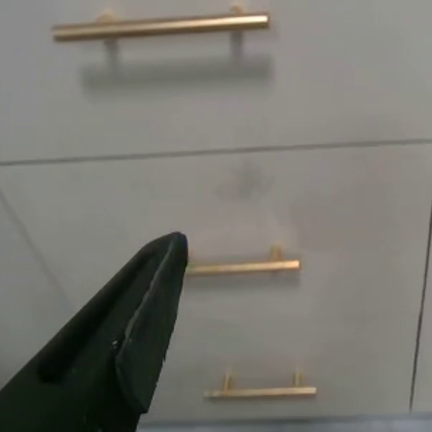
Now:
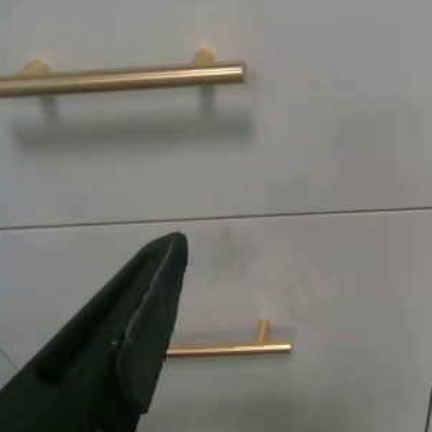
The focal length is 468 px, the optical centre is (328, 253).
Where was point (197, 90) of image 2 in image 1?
[229, 35]
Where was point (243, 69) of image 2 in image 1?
[267, 17]
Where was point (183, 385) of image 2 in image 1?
[205, 306]
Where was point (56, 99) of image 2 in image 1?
[118, 43]
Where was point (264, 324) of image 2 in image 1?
[276, 249]
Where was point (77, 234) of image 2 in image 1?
[125, 163]
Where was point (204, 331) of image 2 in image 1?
[224, 254]
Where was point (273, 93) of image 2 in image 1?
[286, 41]
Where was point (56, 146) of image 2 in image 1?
[115, 84]
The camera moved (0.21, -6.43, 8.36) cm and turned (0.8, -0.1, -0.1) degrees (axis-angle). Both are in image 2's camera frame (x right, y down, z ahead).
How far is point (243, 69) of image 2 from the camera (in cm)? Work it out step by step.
In image 1: (267, 17)
Lens distortion: small
With the camera's turn undone = (267, 17) rotated by (-0.8, 0.1, 0.1) degrees = (269, 25)
Disparity in y = 25 - 69 = -44 px
Pixels from centre = 25 - 253 = -228 px
Depth = (focal length * move down - pixels from centre * move ahead) / disparity = (468 * (-6.43) - (-228) * 8.36) / (-44) = (-3009.24 - (-1906.08)) / (-44) = -1103.16 / (-44) = 25.1 cm
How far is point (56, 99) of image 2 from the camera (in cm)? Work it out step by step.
In image 1: (118, 43)
Lens distortion: small
With the camera's turn undone = (118, 43) rotated by (-0.8, 0.1, 0.1) degrees = (121, 51)
Disparity in x = 121 - 56 = 65 px
Pixels from centre = 121 - 328 = -207 px
Depth = (focal length * move right - pixels from centre * move ahead) / disparity = (468 * 0.21 - (-207) * 8.36) / 65 = (98.28 - (-1730.52)) / 65 = 1828.8 / 65 = 28.1 cm
